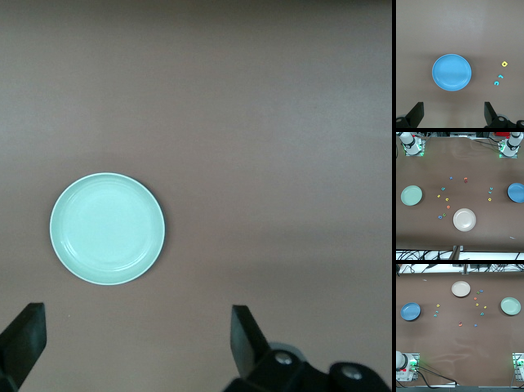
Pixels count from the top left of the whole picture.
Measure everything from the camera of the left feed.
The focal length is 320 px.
The green plate at (107, 229) sits 16.3 inches from the gripper's fingertips.
